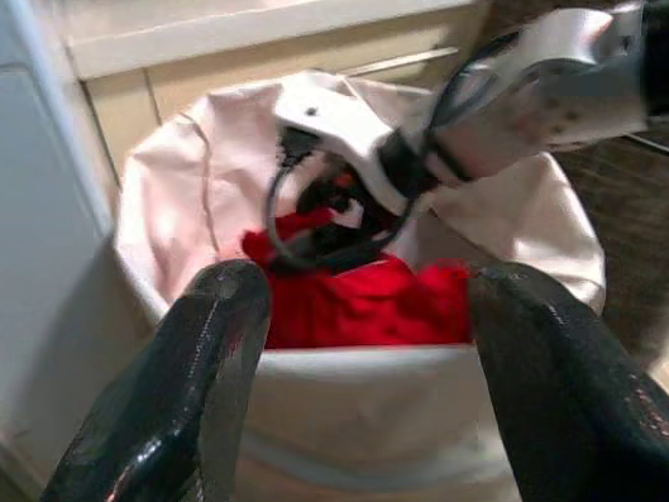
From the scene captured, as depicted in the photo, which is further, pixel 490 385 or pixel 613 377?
pixel 490 385

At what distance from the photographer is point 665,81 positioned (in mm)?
221

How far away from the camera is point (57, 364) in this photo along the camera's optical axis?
373 millimetres

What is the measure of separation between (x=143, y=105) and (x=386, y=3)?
29.7 cm

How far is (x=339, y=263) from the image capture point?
0.331m

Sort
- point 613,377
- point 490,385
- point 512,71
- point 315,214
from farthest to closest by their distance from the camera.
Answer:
point 315,214
point 512,71
point 490,385
point 613,377

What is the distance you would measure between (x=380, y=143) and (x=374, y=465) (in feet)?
0.634

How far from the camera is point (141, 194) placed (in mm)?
373

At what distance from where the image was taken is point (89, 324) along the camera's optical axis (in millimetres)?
366

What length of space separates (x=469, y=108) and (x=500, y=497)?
274mm

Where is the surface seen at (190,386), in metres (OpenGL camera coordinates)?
(-0.017, -0.016, -0.062)

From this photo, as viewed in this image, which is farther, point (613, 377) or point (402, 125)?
point (402, 125)

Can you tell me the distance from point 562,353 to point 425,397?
0.215 metres

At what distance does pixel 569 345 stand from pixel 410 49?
640 mm

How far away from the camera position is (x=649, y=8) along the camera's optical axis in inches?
8.77

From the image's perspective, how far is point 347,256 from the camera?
0.329 metres

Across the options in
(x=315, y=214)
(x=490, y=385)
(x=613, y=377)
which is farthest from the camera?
(x=315, y=214)

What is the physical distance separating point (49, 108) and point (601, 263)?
34.7 cm

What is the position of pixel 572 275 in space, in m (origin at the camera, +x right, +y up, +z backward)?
(0.152, -0.015, -0.331)

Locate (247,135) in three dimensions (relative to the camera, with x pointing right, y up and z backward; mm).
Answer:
(-86, 113, -501)

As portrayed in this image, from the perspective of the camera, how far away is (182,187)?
448mm

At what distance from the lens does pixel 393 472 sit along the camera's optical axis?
0.311 meters
